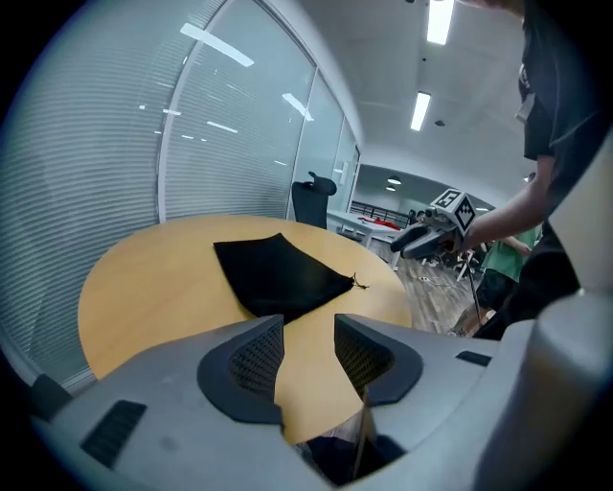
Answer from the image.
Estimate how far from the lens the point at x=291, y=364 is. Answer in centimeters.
13.9 centimeters
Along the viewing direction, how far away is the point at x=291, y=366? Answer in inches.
5.4 inches
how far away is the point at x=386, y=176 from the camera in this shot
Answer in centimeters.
395.3 centimeters
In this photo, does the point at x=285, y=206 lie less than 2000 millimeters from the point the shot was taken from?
yes
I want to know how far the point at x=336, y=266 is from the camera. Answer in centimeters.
41.4 centimeters
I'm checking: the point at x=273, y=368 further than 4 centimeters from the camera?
yes
